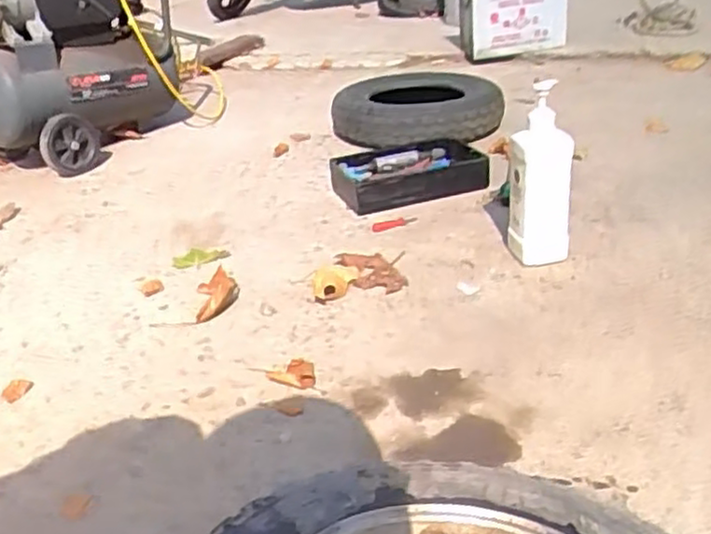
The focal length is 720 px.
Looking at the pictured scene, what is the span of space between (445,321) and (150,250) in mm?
586

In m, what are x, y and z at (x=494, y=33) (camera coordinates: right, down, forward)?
(0.398, -0.666, 2.058)

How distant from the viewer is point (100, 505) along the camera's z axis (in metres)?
0.80

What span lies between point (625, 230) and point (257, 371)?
644 millimetres

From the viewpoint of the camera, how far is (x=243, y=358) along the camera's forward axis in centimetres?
102.1

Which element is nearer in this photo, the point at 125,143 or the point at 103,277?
the point at 103,277

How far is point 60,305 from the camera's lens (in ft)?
3.92

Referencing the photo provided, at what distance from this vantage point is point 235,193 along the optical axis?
5.259 feet

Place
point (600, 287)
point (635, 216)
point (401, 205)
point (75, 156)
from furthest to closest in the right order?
point (75, 156)
point (401, 205)
point (635, 216)
point (600, 287)

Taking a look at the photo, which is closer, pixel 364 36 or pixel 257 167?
pixel 257 167

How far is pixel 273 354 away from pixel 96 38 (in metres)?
1.15

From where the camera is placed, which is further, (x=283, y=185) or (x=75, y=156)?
(x=75, y=156)

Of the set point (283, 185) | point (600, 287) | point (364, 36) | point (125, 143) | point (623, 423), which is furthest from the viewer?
point (364, 36)

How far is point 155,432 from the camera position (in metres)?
0.90

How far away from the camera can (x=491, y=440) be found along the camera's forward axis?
0.82 metres

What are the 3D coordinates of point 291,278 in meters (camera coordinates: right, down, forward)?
(-0.106, 0.019, 1.202)

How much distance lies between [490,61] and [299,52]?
26.98 inches

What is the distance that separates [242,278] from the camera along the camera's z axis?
1.23 metres

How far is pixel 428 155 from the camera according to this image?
1.44 meters

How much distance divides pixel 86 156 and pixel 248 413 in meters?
1.11

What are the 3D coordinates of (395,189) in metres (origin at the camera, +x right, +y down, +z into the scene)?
(0.075, -0.147, 1.362)

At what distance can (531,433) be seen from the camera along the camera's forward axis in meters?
0.82

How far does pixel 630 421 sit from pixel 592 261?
0.34m
